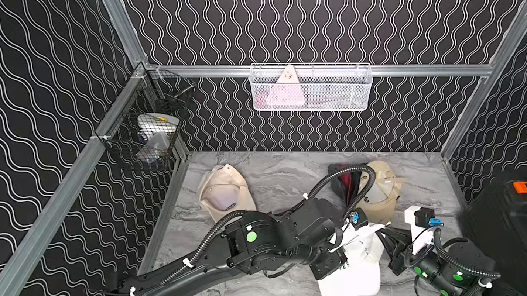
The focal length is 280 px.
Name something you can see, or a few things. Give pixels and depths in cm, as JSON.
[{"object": "black plastic tool case", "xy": [510, 226], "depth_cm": 75.6}, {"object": "pink triangular card", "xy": [283, 95], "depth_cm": 89.4}]
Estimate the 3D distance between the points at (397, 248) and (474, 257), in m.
0.144
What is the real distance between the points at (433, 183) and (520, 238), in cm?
43.4
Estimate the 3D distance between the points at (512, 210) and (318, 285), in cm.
57.0
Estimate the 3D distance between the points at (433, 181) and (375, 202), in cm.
31.7
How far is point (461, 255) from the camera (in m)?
0.464
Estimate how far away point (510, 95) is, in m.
0.890
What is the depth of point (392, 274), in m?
0.894
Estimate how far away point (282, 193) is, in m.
1.107
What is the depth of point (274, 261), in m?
0.402
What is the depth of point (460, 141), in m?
1.179
